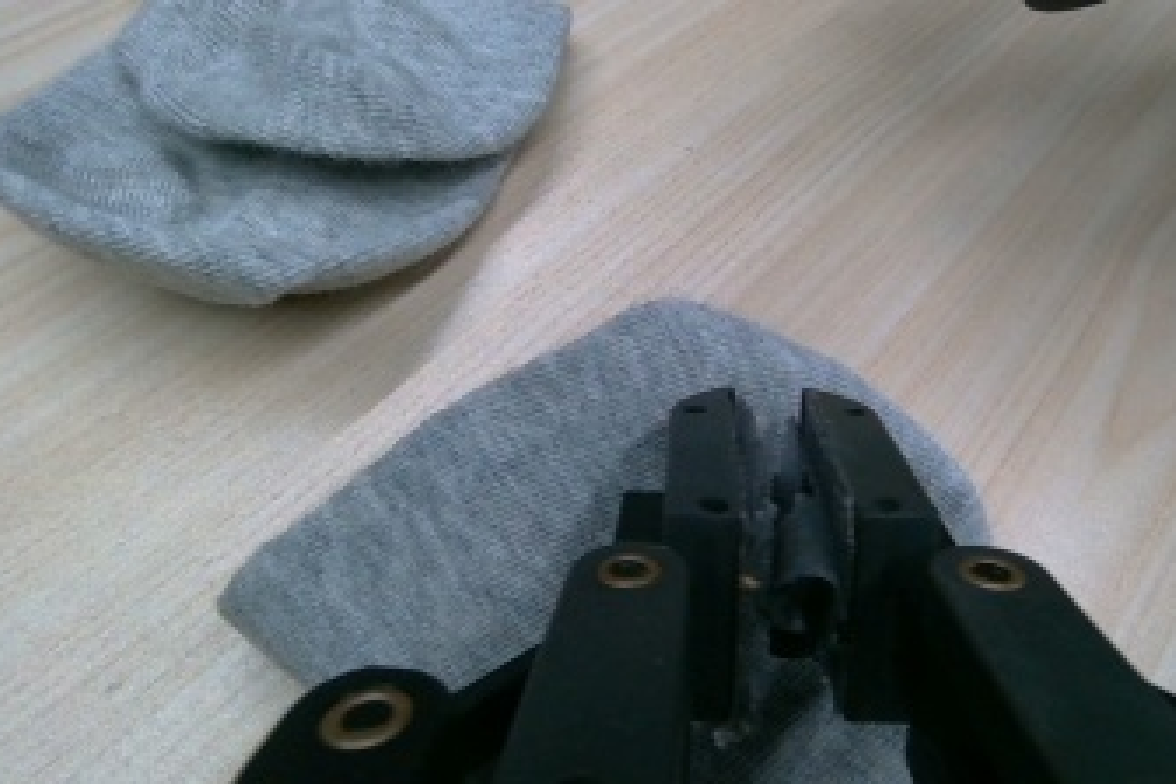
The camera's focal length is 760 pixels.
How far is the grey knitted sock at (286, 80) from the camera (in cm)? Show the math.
Actual size: about 7.0 cm
Endpoints: (134, 80), (554, 80)
Apparent size = 554 - 134 = 420 px
Depth = focal length * actual size / apparent size = 760 * 7.0 / 420 = 12.7 cm
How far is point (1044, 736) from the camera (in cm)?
4.7
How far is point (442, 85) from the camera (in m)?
0.136
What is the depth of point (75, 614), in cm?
9.9
